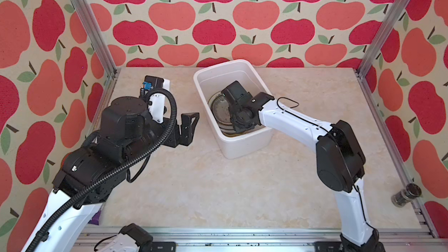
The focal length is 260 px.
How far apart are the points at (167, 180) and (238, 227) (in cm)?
28.4
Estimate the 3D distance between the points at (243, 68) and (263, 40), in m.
0.220
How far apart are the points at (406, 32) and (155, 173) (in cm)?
105.6
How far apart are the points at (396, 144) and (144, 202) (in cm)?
97.0
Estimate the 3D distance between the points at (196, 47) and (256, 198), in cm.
67.9
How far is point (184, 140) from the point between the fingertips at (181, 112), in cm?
9.9
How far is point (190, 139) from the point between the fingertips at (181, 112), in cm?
10.3
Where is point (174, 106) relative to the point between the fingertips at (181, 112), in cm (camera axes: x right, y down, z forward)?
1.9, -2.4, -19.4
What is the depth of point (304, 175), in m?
0.923
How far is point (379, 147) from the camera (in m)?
0.982
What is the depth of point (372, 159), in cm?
95.4
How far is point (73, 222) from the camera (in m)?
0.382
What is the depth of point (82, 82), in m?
1.037
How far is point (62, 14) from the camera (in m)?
0.914
